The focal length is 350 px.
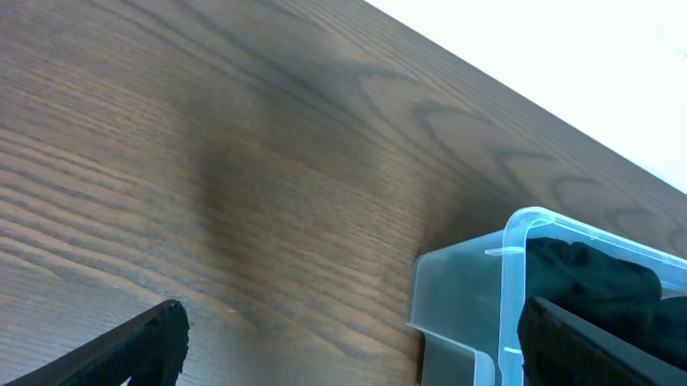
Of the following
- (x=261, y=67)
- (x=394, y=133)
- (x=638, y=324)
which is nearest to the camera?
(x=638, y=324)

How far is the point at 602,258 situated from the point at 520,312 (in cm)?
10.3

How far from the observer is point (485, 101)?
42.0 centimetres

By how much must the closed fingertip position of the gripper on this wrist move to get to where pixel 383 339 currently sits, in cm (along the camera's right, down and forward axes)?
(3.4, 9.3, 20.8)

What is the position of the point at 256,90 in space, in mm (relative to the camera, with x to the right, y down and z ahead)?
(-80, -92, 310)

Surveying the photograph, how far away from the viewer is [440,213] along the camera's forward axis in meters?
0.356

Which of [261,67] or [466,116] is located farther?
[466,116]

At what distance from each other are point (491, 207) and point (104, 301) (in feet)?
1.188

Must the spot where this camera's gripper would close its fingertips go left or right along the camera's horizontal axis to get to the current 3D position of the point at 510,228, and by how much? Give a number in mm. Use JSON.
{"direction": "right", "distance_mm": 105}

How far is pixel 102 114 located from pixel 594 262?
0.379 m

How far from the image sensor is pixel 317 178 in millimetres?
314

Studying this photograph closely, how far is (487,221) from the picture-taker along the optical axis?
0.379 metres

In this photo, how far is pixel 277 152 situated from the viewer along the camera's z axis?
0.305 metres

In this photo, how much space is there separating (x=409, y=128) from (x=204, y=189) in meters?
0.211

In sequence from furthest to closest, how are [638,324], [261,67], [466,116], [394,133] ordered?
[466,116]
[394,133]
[261,67]
[638,324]

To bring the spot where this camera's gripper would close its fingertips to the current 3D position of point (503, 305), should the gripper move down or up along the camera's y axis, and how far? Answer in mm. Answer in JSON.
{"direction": "down", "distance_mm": 32}

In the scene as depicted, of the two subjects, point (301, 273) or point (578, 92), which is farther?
point (578, 92)

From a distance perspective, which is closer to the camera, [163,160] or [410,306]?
[163,160]

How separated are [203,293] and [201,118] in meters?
0.140

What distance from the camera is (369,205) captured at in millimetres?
328

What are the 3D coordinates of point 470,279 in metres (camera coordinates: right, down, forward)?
(0.092, 0.063, 0.258)

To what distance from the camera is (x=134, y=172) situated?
25.8 cm

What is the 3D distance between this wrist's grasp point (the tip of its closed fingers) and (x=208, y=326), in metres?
0.198

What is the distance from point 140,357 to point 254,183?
223 millimetres

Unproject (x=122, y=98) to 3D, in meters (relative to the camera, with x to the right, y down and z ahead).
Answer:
(-0.172, -0.074, 0.267)

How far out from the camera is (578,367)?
0.072m

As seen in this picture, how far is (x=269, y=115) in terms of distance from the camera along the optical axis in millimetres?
310
